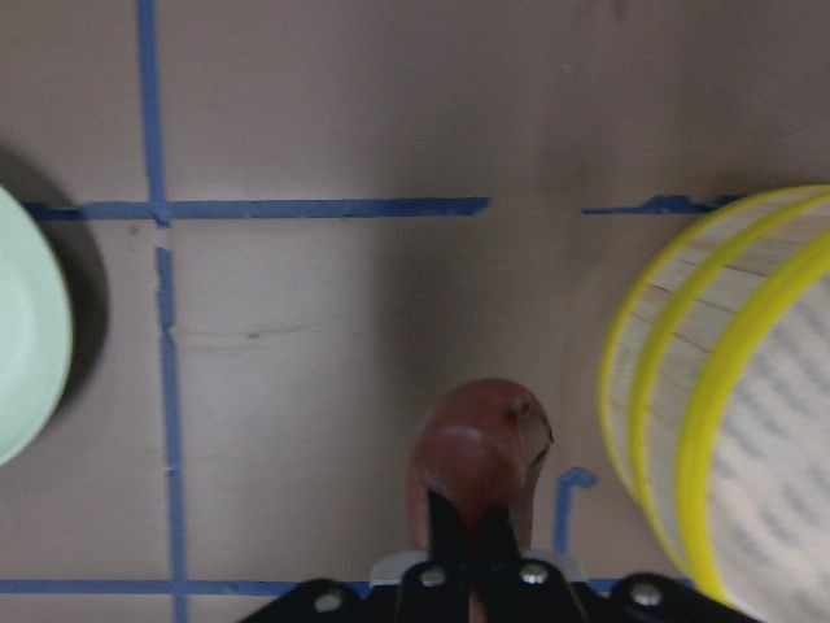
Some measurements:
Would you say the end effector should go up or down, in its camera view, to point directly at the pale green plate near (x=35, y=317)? up
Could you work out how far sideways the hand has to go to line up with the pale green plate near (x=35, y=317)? left: 216 mm
